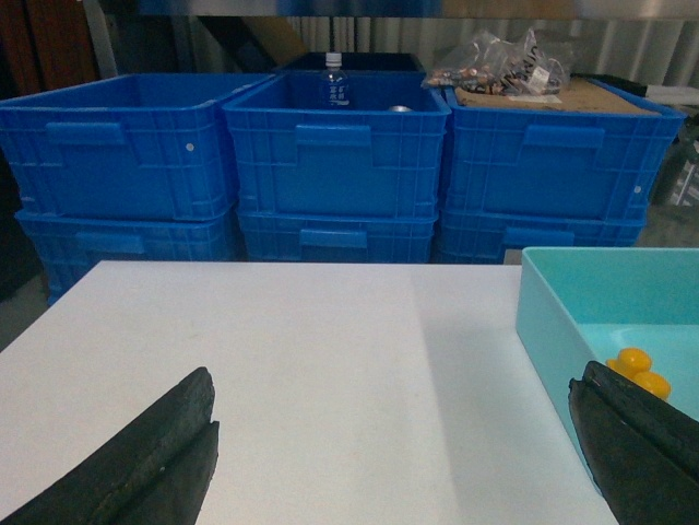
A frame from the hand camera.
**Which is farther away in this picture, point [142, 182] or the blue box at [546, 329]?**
point [142, 182]

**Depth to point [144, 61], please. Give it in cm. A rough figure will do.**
about 101 cm

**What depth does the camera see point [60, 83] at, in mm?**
about 910 mm

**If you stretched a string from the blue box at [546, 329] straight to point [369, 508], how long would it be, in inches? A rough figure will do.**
about 9 in

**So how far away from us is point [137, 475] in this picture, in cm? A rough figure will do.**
about 7 cm

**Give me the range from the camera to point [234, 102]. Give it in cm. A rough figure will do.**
about 63 cm

